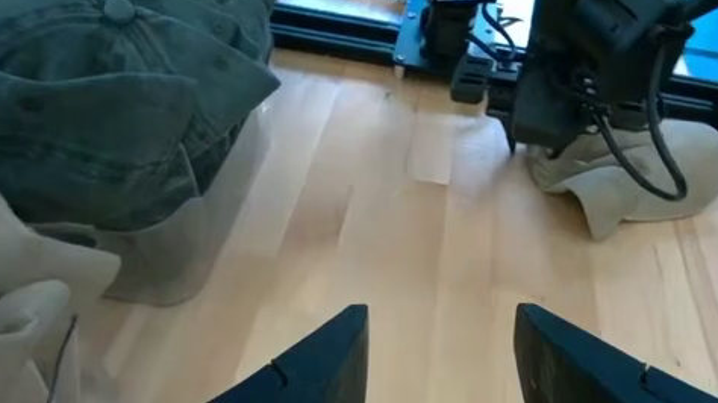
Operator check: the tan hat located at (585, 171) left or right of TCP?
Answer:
Right, I think.
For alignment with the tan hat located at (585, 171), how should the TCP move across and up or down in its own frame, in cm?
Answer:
It's 17.7 centimeters to the right and 4.5 centimeters down.
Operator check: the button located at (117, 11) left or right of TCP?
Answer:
Left, I think.
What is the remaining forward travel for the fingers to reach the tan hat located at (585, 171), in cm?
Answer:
39.6 centimeters ahead.
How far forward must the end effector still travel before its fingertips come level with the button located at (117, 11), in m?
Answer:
0.240 meters along the approach axis.
